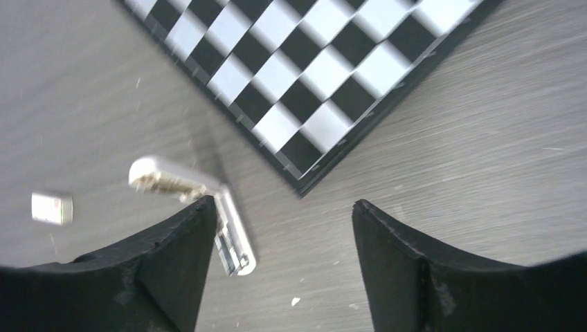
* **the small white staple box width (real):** 4.0 centimetres
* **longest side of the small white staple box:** 5.9 centimetres
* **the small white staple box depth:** 40.3 centimetres
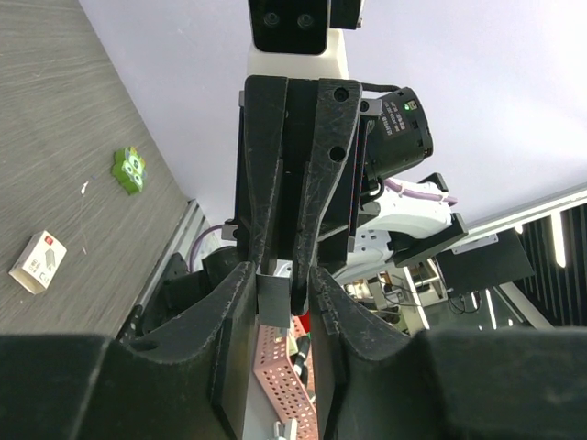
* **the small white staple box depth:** 35.1 centimetres
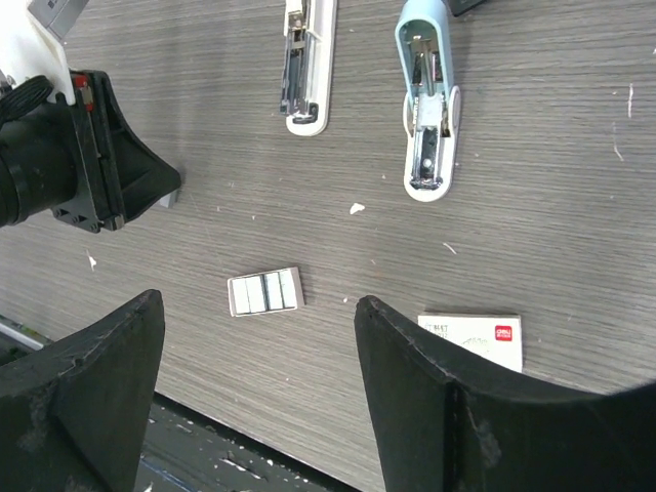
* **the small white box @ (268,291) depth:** 32.6 centimetres
